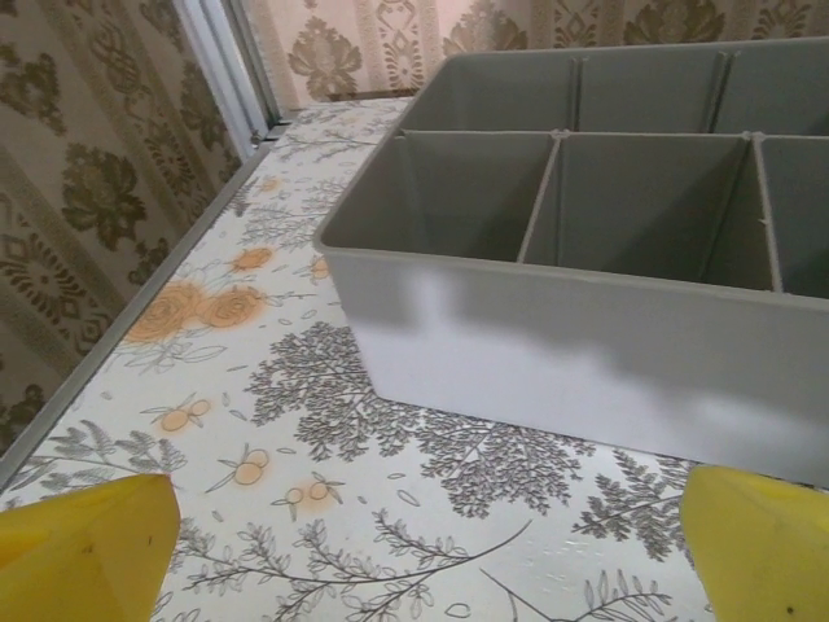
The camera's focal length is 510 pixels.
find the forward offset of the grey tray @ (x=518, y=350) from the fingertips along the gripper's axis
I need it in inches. 2.4
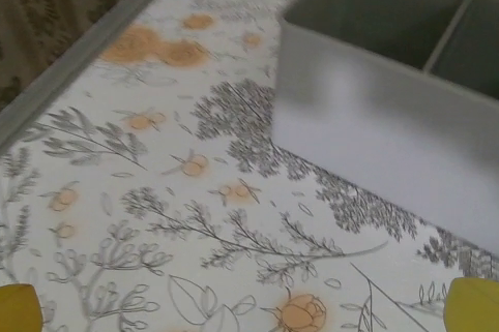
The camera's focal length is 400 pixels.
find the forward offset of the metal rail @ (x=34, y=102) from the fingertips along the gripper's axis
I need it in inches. 7.1
